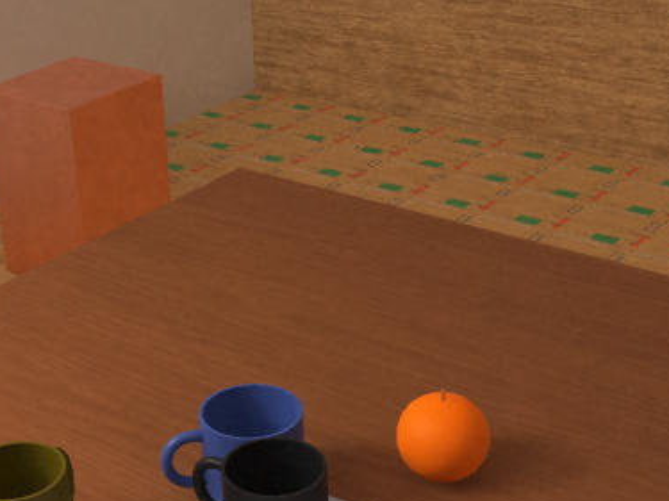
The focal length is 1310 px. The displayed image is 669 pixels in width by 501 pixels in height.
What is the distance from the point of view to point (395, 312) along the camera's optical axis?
4.662 feet

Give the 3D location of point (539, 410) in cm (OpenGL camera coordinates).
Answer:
(18.9, -14.9, -124.1)

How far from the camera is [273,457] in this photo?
3.467 feet

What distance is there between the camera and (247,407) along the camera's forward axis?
1143 millimetres

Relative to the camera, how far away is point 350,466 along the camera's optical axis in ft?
3.812

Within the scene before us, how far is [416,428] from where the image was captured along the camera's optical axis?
1109mm

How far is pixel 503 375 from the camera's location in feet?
4.265

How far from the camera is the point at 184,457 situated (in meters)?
1.176

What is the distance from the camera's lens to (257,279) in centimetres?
150.2

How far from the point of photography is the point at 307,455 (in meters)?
1.044

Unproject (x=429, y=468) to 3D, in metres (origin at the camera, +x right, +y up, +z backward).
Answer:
(0.078, -0.182, -1.109)
